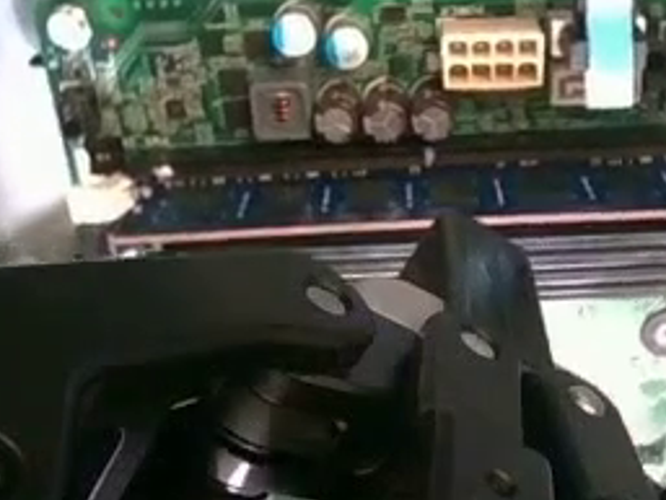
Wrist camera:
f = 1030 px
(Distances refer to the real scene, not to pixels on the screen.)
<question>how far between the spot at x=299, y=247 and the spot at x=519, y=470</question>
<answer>Approximately 9.4 cm.</answer>
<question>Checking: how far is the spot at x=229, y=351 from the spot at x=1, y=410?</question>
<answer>Straight line: 2.7 cm.</answer>
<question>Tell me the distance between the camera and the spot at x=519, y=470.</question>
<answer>I'd say 9.3 cm.</answer>
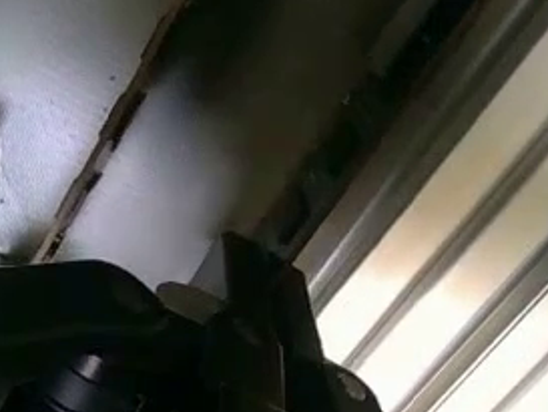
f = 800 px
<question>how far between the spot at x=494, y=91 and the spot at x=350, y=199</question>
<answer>Approximately 3.5 cm.</answer>
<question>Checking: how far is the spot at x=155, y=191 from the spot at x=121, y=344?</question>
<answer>Straight line: 6.1 cm.</answer>
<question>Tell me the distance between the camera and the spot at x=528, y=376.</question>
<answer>I'd say 19.0 cm.</answer>
